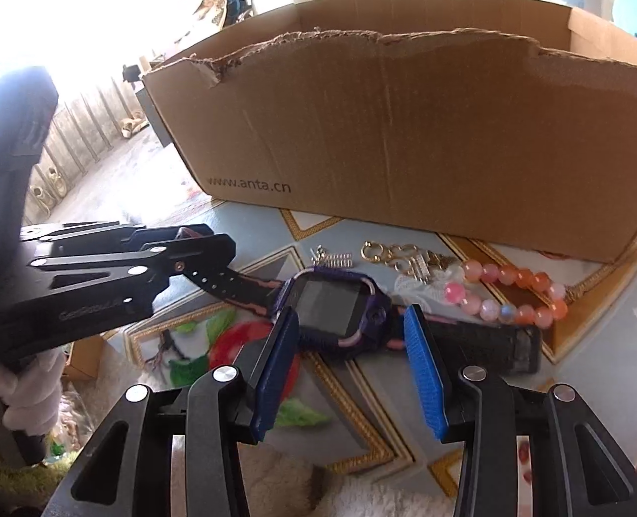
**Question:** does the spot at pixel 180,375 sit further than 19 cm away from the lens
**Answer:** No

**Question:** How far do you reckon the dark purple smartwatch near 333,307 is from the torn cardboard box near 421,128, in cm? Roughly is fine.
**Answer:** I'd say 8 cm.

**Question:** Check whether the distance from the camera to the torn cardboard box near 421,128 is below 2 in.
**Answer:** No

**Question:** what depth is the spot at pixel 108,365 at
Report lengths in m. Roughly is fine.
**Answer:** 0.15 m from the camera.

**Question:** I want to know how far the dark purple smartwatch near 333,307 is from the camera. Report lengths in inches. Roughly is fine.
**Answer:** 5 in, roughly.

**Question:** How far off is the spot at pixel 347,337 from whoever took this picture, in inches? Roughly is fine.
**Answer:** Roughly 5 in from the viewpoint.

